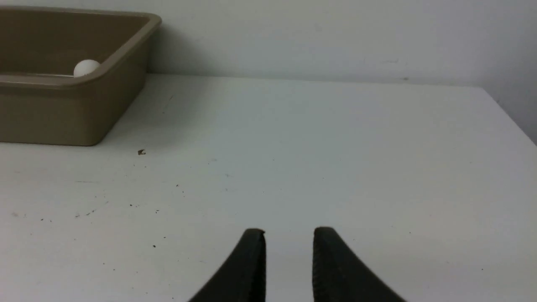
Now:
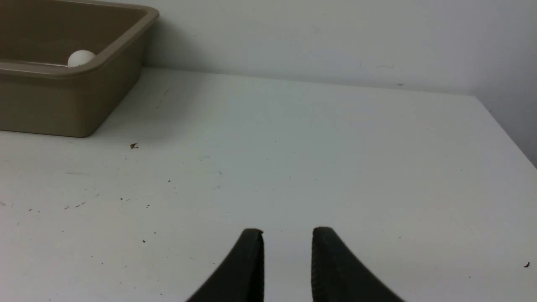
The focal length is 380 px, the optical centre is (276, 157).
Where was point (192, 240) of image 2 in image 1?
[201, 243]
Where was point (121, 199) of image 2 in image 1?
[129, 205]
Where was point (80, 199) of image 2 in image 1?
[90, 206]
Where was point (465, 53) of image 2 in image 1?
[470, 44]
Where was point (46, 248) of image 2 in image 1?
[58, 257]
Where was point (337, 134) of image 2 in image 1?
[343, 132]
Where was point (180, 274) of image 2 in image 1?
[190, 278]
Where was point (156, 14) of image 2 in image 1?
[158, 20]
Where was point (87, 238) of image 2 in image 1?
[98, 245]
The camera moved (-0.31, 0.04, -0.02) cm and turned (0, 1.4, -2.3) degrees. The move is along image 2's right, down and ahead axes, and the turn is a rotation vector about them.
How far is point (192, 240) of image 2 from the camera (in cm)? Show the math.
Match in image 1: (201, 243)
Lens distortion: small
Corrected for the turn = (201, 243) rotated by (0, -1.4, 2.3) degrees = (188, 240)
Disparity in x = 188 - 192 = -4 px, too small to triangulate
Depth: about 31.1 cm
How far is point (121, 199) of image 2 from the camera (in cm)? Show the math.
Match in image 1: (129, 205)
Lens distortion: small
Corrected for the turn = (129, 205) rotated by (0, -1.4, 2.3) degrees = (116, 199)
Disparity in x = 116 - 121 = -5 px, too small to triangulate
Depth: about 34.3 cm
